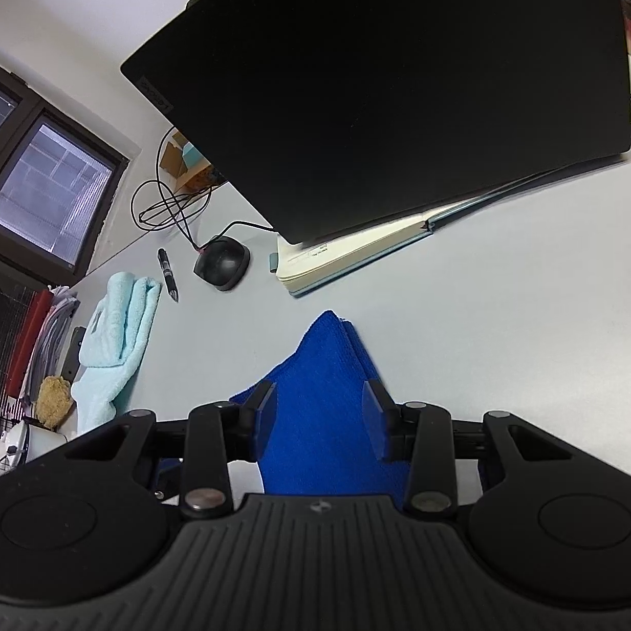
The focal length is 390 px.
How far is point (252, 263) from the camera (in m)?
0.44
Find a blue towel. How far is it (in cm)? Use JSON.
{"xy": [319, 452], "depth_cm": 27.1}
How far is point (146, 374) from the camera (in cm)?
49.0
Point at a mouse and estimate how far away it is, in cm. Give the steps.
Position in the image: (222, 264)
Opposite edges: (208, 282), (237, 240)
Size in pixels = √((237 - 208)² + (282 - 240)²) = 51 px
Physical size ≈ 6.1 cm
Depth = focal length · physical size / size in pixels = 390 · 6.1 / 51 = 46.6 cm
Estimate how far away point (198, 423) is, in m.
0.09
